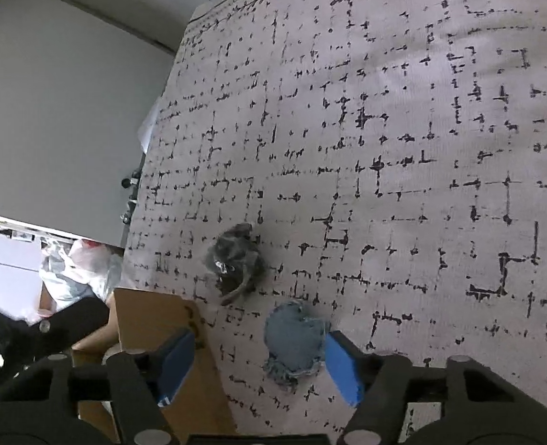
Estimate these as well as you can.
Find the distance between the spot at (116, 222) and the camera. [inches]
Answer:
About 54.6 in.
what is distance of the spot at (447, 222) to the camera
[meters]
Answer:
About 0.204 m.
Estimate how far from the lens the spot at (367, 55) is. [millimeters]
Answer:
About 287 mm.
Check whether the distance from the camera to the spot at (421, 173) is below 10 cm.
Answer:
No.
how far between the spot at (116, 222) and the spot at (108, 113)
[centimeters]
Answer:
About 45.7 cm.
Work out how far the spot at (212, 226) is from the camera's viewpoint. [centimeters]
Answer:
About 37.9 cm.
